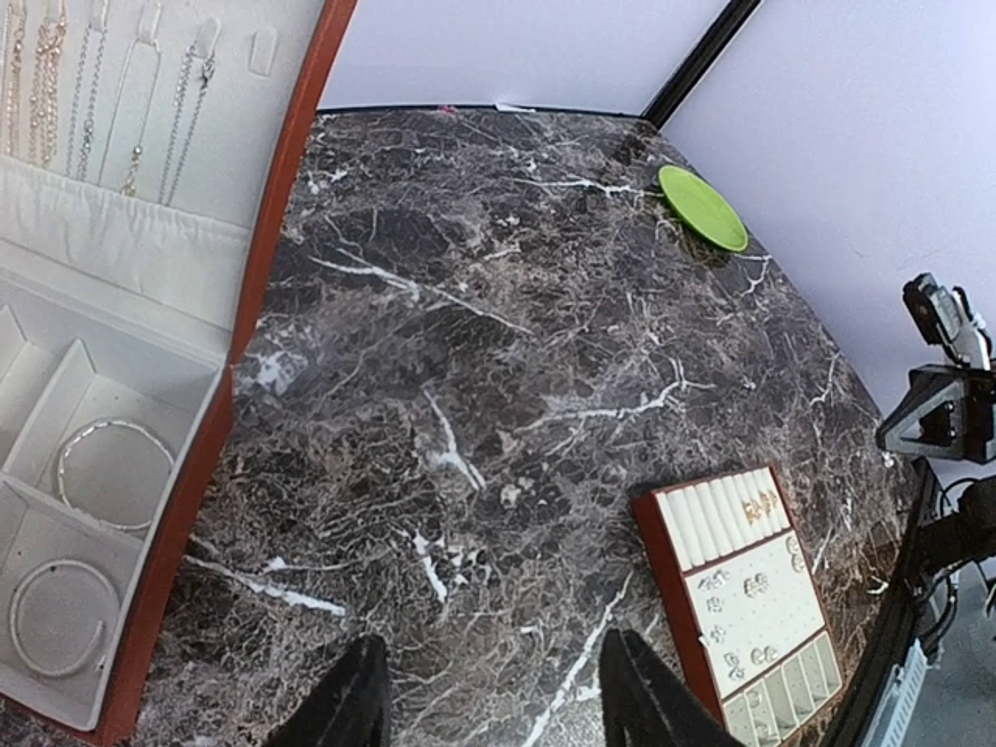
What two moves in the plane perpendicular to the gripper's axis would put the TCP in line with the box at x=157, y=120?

left 13.2 centimetres, then up 11.1 centimetres

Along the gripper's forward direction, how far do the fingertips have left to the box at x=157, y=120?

about 12.9 centimetres

